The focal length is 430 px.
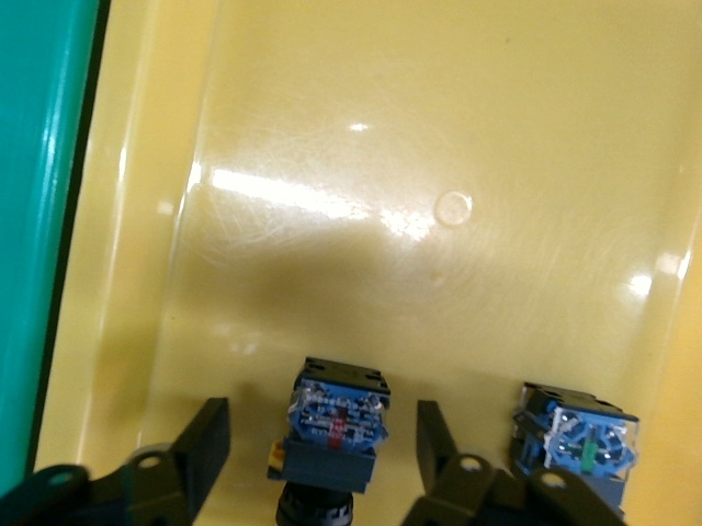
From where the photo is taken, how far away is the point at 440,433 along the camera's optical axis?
0.13m

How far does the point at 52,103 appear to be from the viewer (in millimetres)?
142

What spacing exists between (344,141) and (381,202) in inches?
1.11

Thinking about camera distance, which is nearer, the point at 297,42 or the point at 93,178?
the point at 93,178

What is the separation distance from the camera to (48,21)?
0.16 metres

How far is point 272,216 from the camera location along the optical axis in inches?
6.68

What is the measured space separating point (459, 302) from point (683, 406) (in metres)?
0.11

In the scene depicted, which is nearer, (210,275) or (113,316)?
(113,316)

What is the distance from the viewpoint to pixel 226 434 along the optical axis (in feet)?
0.50

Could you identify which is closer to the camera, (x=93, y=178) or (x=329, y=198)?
(x=93, y=178)

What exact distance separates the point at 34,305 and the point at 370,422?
0.12 metres

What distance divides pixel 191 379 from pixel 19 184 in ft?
0.32

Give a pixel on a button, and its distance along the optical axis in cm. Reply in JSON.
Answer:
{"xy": [332, 422], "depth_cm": 15.3}

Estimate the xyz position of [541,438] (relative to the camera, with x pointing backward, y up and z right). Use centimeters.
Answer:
(-16.6, -6.9, 7.4)

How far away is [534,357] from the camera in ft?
0.60

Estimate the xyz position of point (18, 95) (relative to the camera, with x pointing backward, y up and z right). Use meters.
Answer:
(-0.158, 0.063, -0.126)

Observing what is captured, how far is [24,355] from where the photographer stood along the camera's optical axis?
148 mm

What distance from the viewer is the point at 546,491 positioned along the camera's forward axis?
9.8 centimetres
